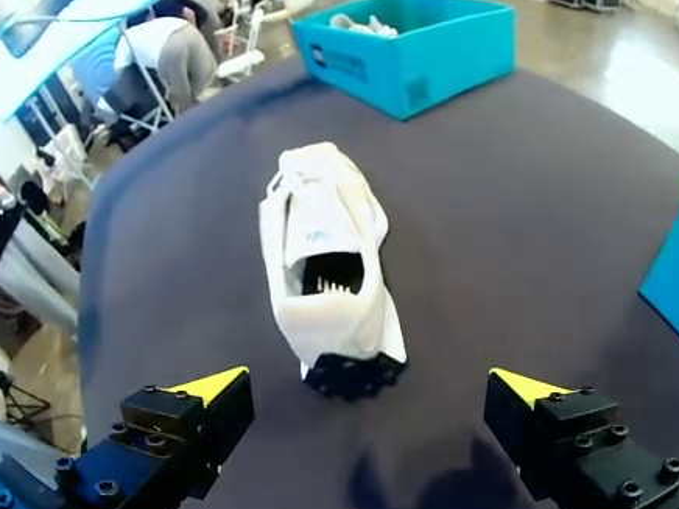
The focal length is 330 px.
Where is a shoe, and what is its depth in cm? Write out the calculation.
Location: (323, 221)
Edges: (269, 279), (380, 265)
Apparent size = √((380 - 269)² + (279 - 265)²) = 112 px
Actual size ≈ 8.5 cm
Depth = focal length · actual size / apparent size = 330 · 8.5 / 112 = 25.0 cm
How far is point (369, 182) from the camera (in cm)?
41.5
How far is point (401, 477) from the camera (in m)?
0.217
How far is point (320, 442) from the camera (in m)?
0.244
